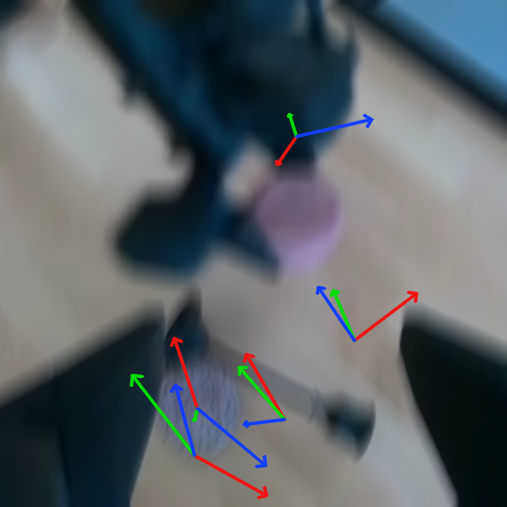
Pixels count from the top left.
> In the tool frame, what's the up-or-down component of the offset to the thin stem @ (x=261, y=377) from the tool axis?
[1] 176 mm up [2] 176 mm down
[2]
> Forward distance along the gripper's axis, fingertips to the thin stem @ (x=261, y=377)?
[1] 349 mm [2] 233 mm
[2]
